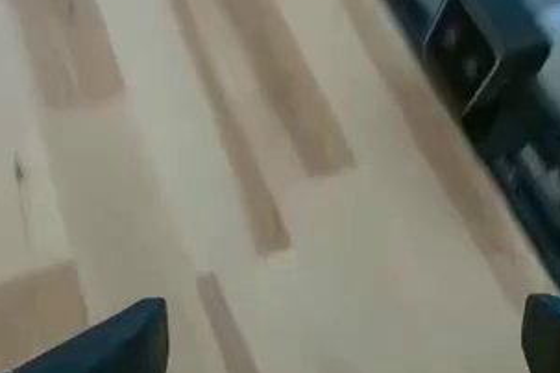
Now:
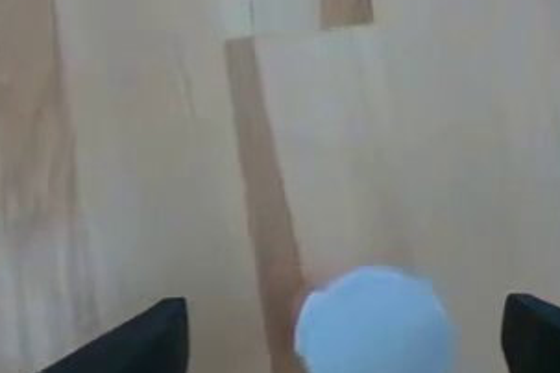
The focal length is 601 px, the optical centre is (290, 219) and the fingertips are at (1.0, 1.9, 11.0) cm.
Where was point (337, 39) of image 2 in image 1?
[269, 260]
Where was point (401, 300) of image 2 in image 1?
out of view
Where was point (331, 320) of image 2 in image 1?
out of view
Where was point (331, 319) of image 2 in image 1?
out of view
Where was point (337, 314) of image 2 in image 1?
out of view
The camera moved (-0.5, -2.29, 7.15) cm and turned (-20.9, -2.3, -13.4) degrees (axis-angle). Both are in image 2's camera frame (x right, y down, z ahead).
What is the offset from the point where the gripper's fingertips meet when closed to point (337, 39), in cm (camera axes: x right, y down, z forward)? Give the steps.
Same point in image 1: (269, 260)
Lens distortion: small
Corrected for the turn = (269, 260) rotated by (20.9, 2.3, 13.4) degrees = (310, 34)
Disparity in x = 310 - 337 = -27 px
Pixels from centre = 310 - 290 = 20 px
Depth = (focal length * move right - pixels from centre * move ahead) / disparity = (601 * (-0.5) - 20 * 7.15) / (-27) = (-300.5 - 143) / (-27) = -443.5 / (-27) = 16.4 cm
Right of the camera = (x - centre x) * depth / focal length = (337 - 290) * 16.4 / 601 = 1.3 cm
Down from the camera = (y - centre y) * depth / focal length = (39 - 219) * 16.4 / 601 = -4.9 cm
From the fingertips = (right, down, depth) - fingertips = (1.3, -4.9, 16.4) - (1.0, 1.9, 11.0) = (0.3, -6.8, 5.4) cm
Between the fingers? no
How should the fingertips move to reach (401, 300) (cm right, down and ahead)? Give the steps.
Same point in image 1: out of view, so can't triangulate
Depth: about 10.5 cm
Right of the camera = (x - centre x) * depth / focal length = (401 - 290) * 10.5 / 601 = 1.9 cm
Down from the camera = (y - centre y) * depth / focal length = (300 - 219) * 10.5 / 601 = 1.4 cm
From the fingertips = (right, down, depth) - fingertips = (1.9, 1.4, 10.5) - (1.0, 1.9, 11.0) = (0.9, -0.5, -0.5) cm
Between the fingers? yes
